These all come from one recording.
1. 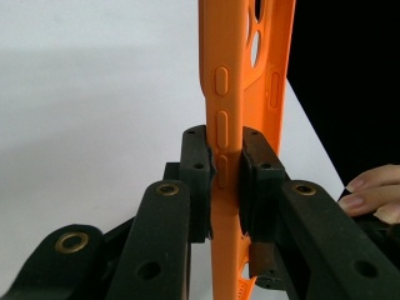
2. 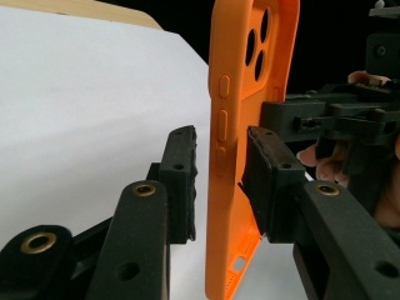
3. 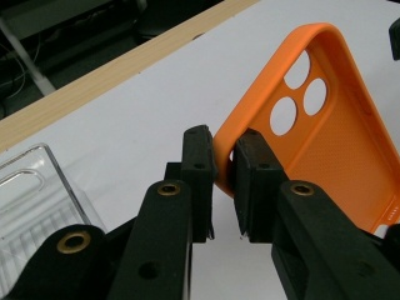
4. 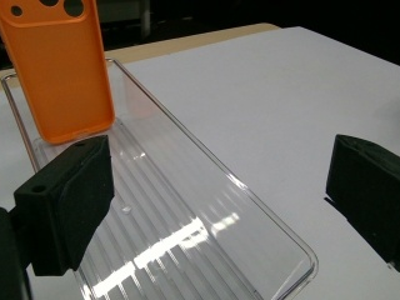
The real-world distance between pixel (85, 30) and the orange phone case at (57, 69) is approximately 4.3 cm.
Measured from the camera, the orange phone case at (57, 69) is 24.2 cm away.
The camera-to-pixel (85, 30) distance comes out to 24.1 cm.
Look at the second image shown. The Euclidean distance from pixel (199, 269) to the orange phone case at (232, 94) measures 21.1 cm.
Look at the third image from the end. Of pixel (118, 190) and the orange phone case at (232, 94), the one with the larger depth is pixel (118, 190).
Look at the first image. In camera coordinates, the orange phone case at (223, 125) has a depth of 8.9 cm.
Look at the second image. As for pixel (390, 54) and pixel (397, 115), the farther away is pixel (390, 54).
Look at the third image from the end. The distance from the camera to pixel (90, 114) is 29.5 cm.
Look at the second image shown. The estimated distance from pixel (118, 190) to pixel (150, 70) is 23.7 cm.
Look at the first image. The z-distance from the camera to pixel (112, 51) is 25.5 cm.
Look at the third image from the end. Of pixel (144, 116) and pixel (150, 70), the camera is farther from pixel (150, 70).
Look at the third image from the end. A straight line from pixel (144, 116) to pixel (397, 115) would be 26.8 cm long.
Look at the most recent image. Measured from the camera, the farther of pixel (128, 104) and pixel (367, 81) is pixel (367, 81).
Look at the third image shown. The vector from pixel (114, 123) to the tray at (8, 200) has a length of 13.9 cm.
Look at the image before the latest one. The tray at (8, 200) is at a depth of 28.1 cm.
